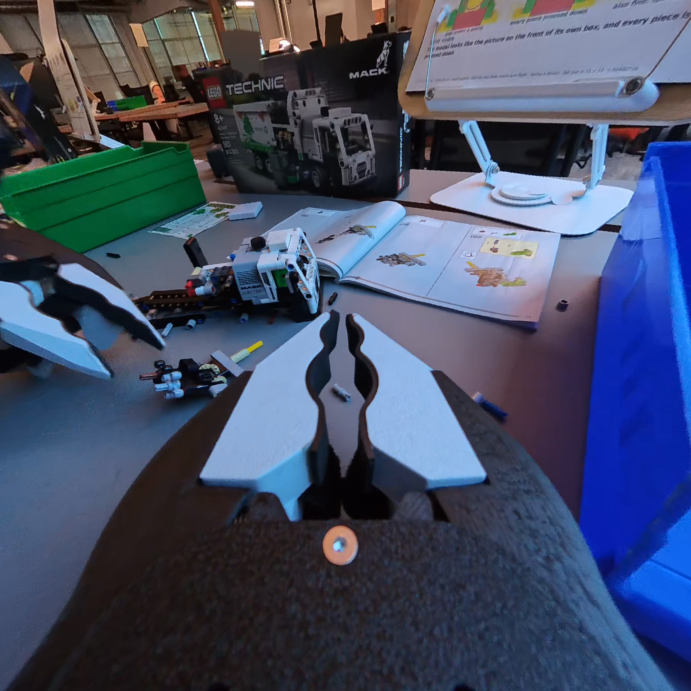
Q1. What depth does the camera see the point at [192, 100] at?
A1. 4852 millimeters

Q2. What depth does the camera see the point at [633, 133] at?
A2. 2546 millimeters

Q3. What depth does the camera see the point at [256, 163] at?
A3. 552 millimeters

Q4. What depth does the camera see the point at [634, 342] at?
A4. 130 millimeters

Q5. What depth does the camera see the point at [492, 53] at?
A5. 302 millimeters

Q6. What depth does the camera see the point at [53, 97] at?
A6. 1089 millimeters

